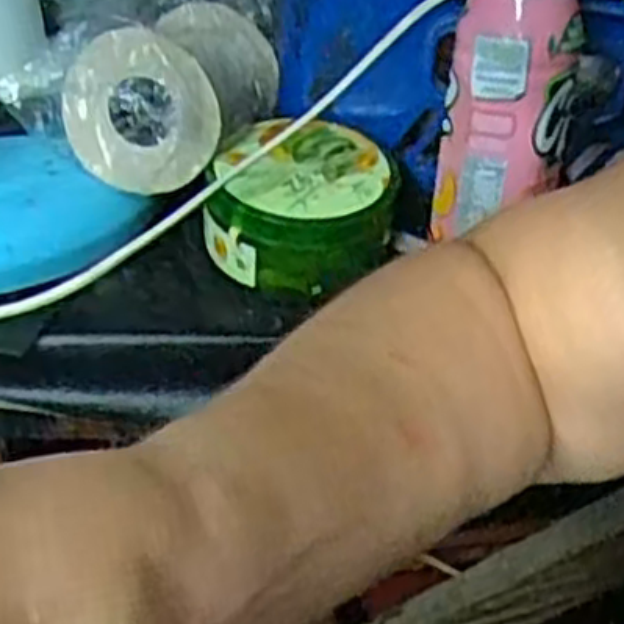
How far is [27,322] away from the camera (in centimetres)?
53.3

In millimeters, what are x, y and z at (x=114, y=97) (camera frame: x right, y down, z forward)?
(-103, -113, 555)

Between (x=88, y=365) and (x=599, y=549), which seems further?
(x=88, y=365)

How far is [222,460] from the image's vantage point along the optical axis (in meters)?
0.217

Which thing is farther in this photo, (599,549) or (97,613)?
(599,549)

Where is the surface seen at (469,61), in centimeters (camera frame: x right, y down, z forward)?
(7.6, -12.1, 50.4)

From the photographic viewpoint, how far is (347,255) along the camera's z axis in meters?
0.565

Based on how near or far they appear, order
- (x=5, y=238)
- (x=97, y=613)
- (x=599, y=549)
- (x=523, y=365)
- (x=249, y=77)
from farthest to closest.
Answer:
(x=249, y=77) > (x=5, y=238) > (x=599, y=549) > (x=523, y=365) > (x=97, y=613)

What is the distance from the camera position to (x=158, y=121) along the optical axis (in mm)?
550

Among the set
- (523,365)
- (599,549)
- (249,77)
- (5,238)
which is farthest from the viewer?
(249,77)

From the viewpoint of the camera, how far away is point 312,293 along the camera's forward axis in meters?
0.567

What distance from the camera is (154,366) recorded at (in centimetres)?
54.3

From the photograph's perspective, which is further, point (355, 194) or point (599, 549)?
point (355, 194)

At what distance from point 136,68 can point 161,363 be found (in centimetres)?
15.7

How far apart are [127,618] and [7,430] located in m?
0.417

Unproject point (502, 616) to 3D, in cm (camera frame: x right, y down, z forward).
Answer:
(8.5, 13.5, 47.9)

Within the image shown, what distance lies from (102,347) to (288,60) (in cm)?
19.6

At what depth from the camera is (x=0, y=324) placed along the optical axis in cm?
53.1

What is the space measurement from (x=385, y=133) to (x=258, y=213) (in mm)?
111

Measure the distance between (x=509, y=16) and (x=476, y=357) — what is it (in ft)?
0.790

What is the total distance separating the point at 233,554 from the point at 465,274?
154 mm

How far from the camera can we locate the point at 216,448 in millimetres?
221

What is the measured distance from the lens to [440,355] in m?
0.300
